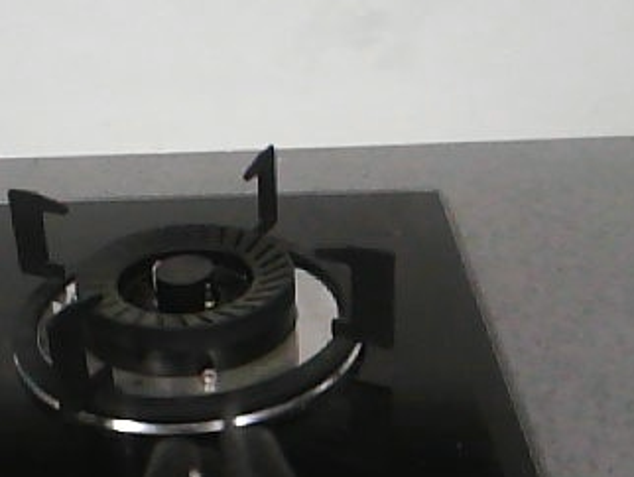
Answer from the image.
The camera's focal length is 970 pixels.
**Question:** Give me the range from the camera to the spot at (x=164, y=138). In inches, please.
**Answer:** 29.4 in

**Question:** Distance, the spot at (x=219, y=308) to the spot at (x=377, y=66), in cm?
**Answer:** 33.1 cm

